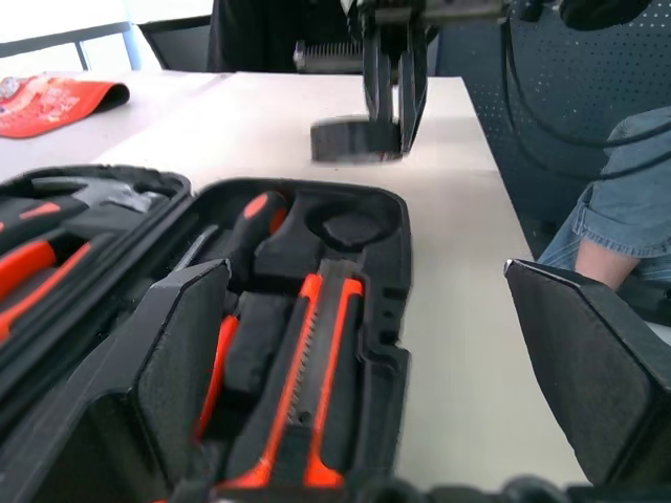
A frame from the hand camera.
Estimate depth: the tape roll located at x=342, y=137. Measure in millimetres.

225 mm.

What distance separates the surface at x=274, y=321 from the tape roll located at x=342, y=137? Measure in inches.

4.2 in.

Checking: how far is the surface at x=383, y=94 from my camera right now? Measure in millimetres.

206 mm.

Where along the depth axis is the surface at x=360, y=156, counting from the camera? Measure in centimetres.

22.4 cm.

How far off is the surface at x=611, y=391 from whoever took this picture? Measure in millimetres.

65 mm.

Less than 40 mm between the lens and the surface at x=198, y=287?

Nope.

